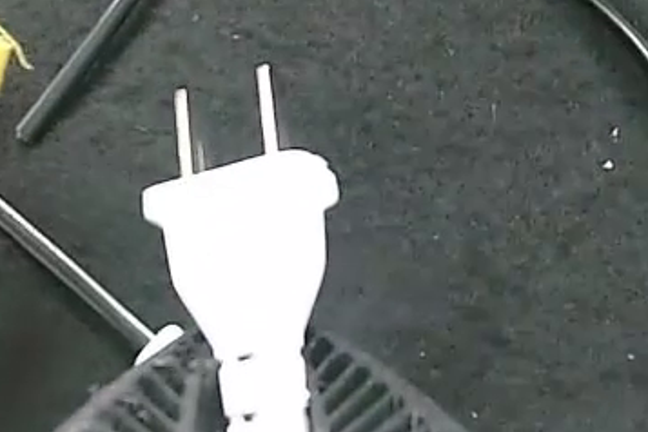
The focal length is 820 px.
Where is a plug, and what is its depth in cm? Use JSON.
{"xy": [242, 224], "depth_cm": 11.8}
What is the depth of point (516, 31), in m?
0.199
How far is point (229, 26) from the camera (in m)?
0.194
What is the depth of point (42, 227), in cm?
17.4
